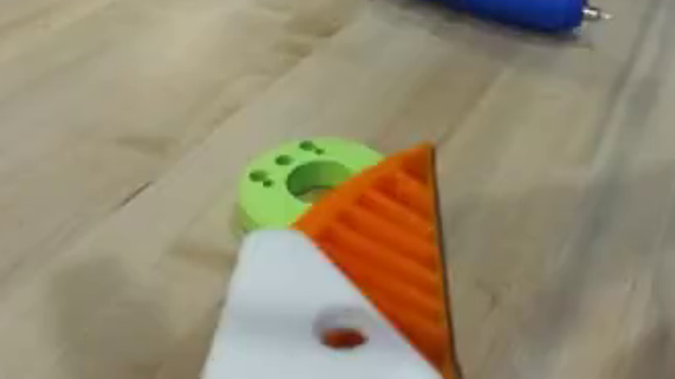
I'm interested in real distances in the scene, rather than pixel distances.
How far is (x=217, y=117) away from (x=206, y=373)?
38.9 cm

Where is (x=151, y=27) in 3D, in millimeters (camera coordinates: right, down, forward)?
(-143, -128, 601)

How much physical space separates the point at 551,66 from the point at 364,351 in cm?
47.1

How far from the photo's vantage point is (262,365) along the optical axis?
127mm

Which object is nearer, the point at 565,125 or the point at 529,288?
the point at 529,288

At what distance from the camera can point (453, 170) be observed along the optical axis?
1.497 ft

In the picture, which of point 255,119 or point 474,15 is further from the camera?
point 474,15

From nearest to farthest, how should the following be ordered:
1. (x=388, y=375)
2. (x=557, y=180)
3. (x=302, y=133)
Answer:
(x=388, y=375) < (x=557, y=180) < (x=302, y=133)

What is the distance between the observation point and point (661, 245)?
15.82 inches

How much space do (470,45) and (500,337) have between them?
29.2 cm

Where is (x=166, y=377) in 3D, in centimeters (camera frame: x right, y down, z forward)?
(-7.4, 8.3, 34.6)

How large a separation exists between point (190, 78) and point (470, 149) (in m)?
0.207

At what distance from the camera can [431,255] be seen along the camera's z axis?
15.8 cm

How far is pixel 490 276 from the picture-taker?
387mm

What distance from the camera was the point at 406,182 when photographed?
173 mm

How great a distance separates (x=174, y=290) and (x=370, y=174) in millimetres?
234

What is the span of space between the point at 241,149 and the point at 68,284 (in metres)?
0.132

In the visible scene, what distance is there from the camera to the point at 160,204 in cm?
43.5

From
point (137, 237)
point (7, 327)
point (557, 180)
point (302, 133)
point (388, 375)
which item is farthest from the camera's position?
point (302, 133)

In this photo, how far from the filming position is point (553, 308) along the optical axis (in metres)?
0.369

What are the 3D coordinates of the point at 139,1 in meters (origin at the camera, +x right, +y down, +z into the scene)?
(-0.162, -0.157, 0.637)

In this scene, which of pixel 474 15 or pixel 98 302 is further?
pixel 474 15

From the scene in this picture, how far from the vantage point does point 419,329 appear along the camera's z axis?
14.1 centimetres
